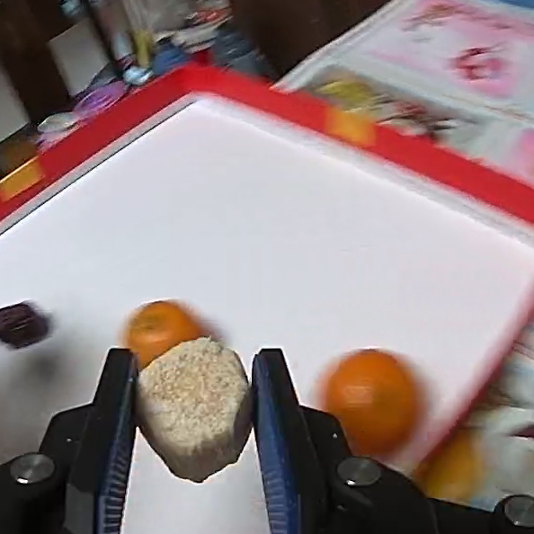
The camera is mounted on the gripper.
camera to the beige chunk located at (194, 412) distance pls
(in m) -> Depth: 0.102 m.
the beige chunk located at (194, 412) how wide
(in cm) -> It measures about 2.3 cm.
